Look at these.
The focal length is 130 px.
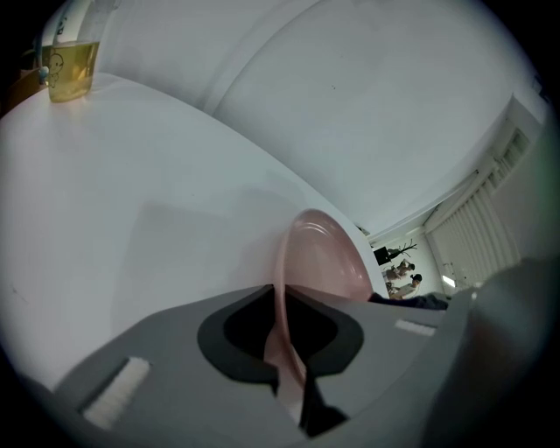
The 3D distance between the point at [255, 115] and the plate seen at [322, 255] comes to 31.8 cm.
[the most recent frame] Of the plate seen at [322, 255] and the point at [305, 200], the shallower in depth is the plate seen at [322, 255].
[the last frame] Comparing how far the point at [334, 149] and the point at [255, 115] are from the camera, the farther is the point at [334, 149].
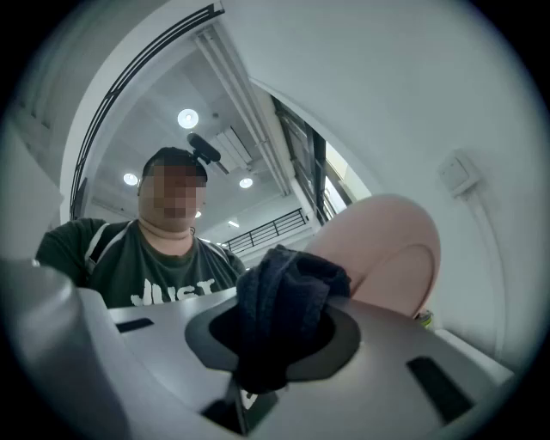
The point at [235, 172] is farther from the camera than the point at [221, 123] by 143.7 cm.
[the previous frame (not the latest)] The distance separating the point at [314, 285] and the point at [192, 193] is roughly 17.2 cm.
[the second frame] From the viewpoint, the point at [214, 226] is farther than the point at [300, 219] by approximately 79.8 cm.
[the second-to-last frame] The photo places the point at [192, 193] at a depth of 11.1 cm.
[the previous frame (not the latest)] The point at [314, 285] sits 15.3 cm from the camera.
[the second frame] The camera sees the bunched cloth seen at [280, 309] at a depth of 6.8 cm.
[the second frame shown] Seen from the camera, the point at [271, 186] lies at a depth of 506.6 cm.
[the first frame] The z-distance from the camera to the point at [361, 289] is 19.1 cm.
